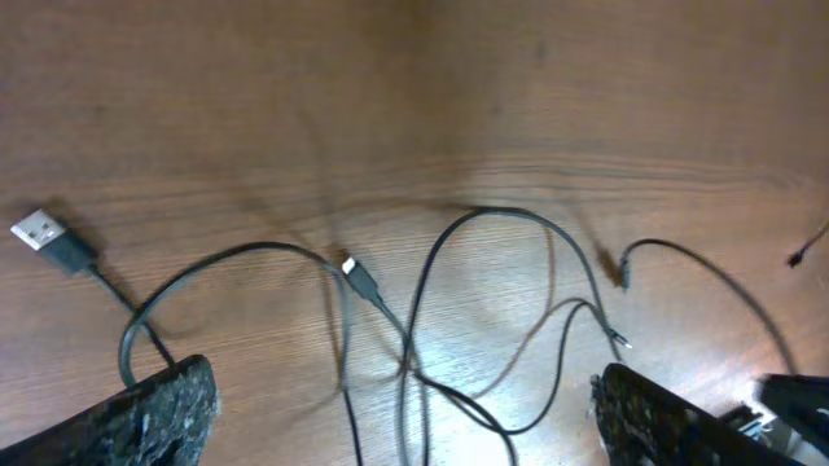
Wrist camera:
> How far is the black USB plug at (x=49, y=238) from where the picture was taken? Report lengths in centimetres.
About 16.8 cm.
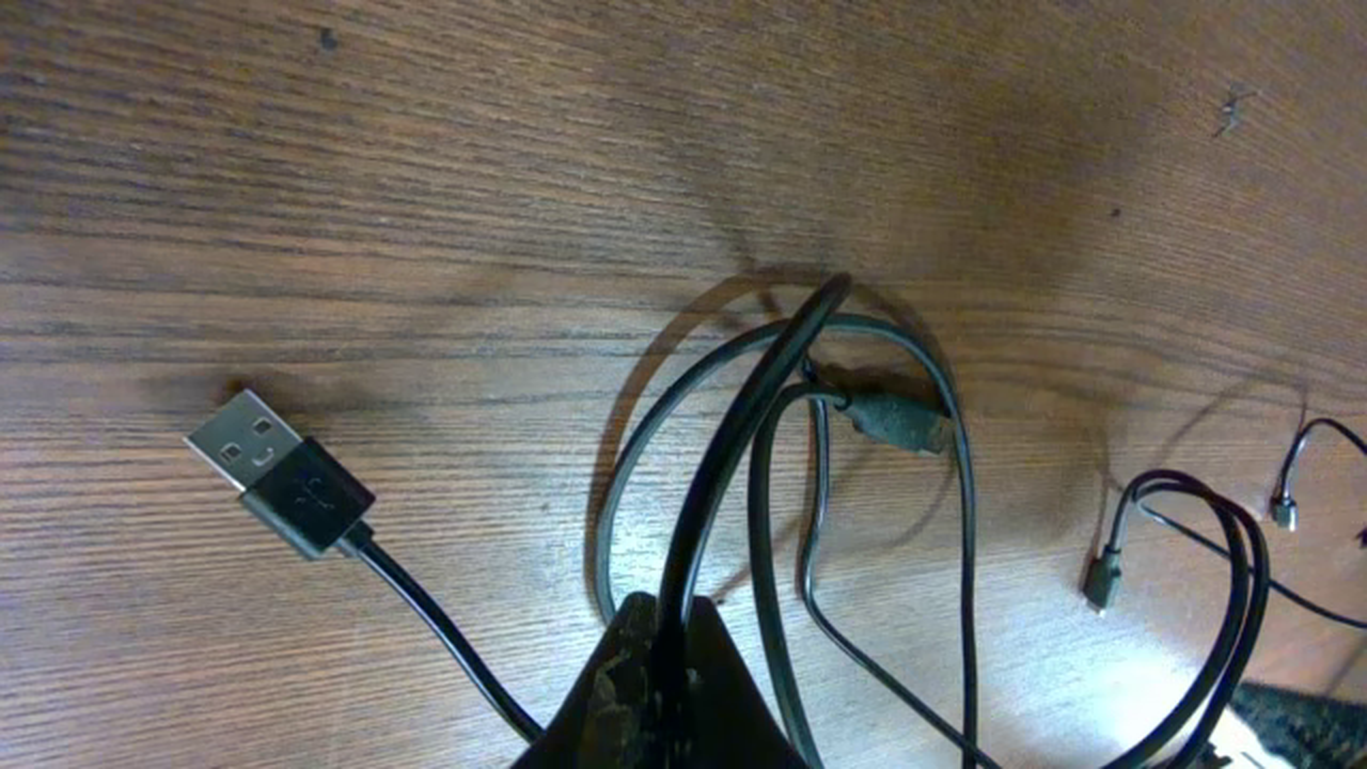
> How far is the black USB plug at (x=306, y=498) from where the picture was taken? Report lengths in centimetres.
About 11.6 cm.
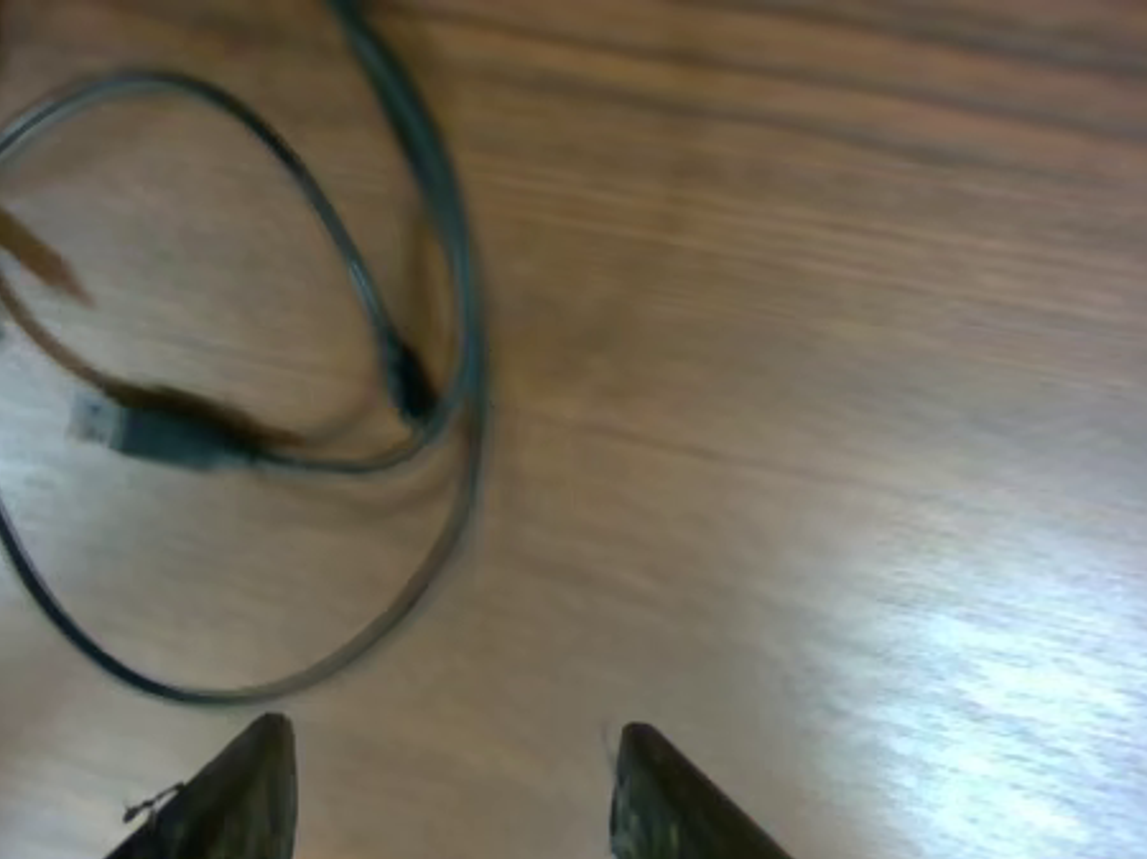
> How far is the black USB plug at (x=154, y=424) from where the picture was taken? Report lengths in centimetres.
About 21.6 cm.
